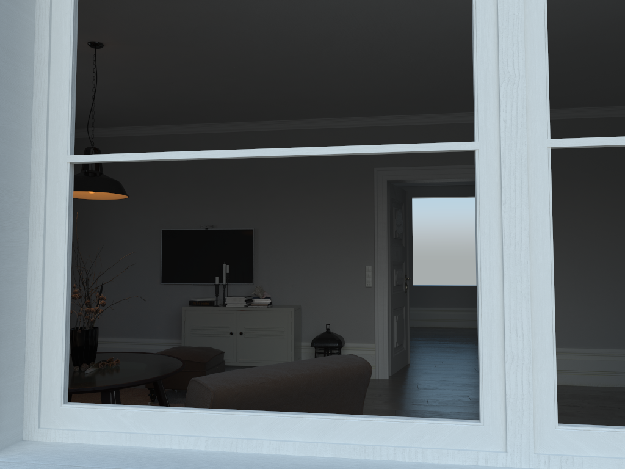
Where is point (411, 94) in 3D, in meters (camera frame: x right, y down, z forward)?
(0.91, -1.25, 4.96)

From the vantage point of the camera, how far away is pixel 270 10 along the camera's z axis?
330 cm

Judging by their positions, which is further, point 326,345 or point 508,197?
point 326,345

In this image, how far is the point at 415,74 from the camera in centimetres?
444

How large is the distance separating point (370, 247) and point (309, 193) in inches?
34.3

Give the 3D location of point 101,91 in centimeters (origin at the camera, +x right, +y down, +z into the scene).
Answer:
(-191, -125, 488)

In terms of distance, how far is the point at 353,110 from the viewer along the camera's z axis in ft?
18.0

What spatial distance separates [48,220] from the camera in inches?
52.5

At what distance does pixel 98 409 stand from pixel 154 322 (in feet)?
16.2

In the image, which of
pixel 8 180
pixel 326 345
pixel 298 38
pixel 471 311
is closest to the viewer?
pixel 8 180

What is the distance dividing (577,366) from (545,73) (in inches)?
193

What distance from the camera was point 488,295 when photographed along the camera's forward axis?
3.81ft

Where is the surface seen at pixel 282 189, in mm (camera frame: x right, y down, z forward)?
(-329, -451, 5900)

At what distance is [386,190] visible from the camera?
5709mm

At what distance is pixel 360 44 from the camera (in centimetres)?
382

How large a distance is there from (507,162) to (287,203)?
15.6 feet

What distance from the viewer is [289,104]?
5263mm

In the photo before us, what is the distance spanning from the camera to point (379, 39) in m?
3.73

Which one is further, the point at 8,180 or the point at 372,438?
the point at 8,180

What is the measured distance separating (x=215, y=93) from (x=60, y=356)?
3942mm

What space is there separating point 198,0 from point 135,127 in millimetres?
3247

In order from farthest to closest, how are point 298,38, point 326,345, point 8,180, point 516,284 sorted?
point 326,345 > point 298,38 > point 8,180 > point 516,284
